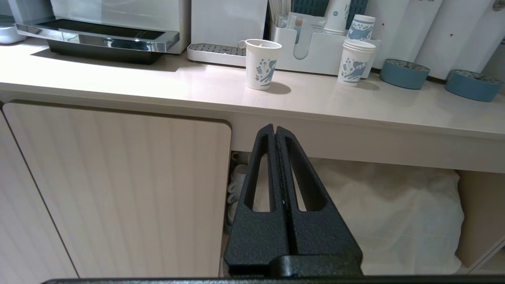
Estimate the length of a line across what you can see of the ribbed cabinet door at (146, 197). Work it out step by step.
Real size ≈ 40.4 cm
Endpoints: (39, 188), (223, 205)
Size in pixels = √((223 − 39)² + (205 − 188)²) = 185 px
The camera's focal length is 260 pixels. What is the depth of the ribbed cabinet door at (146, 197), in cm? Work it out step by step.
Distance = focal length × real size ÷ size in pixels = 260 × 40.4 ÷ 185 = 56.8 cm
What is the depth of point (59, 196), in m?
0.574
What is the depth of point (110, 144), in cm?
50.1
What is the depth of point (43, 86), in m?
0.442
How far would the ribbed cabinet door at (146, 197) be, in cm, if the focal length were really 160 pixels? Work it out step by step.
Distance = focal length × real size ÷ size in pixels = 160 × 40.4 ÷ 185 = 34.9 cm
